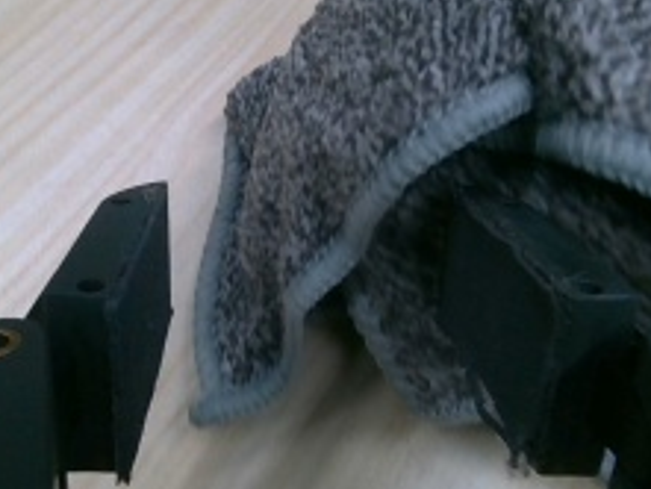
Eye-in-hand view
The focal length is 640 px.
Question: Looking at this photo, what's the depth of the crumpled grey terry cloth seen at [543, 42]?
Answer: 3.8 inches.

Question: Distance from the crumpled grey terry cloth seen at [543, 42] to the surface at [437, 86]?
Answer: 0.6 inches.

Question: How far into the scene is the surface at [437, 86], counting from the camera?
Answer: 4.0 inches.

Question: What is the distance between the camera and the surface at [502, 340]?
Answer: 3.4 inches.

